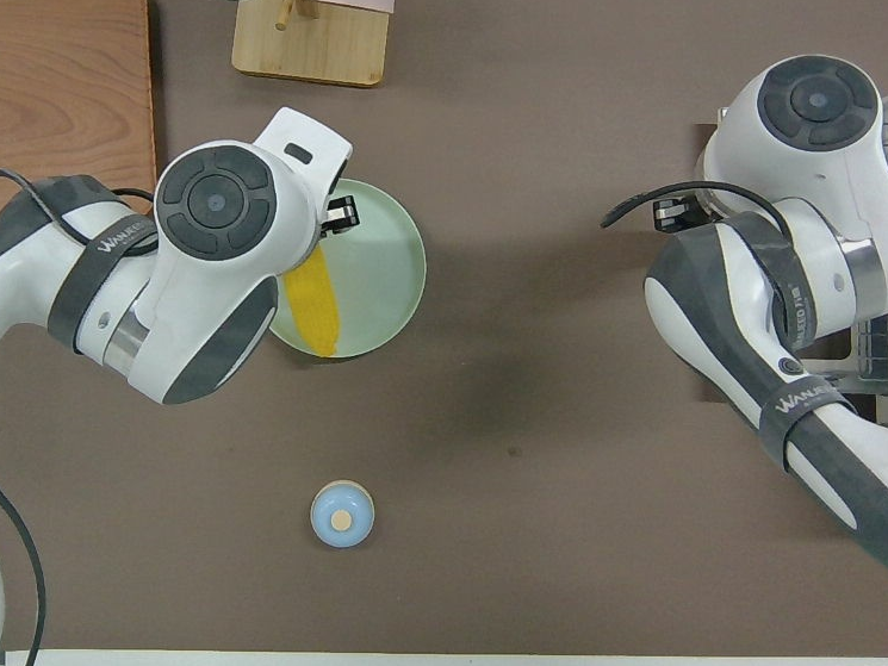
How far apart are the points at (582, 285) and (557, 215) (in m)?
0.078
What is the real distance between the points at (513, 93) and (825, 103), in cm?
40.2
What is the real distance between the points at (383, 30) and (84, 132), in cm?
33.2
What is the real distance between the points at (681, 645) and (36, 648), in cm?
64.2
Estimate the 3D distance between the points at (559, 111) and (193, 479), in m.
0.545
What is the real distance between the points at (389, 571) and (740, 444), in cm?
38.3
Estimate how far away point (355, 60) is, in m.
0.863
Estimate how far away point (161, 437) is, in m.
0.837
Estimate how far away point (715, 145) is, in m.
0.591
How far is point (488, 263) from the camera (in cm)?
85.2
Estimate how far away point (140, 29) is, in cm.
87.2
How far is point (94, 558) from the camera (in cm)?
82.2
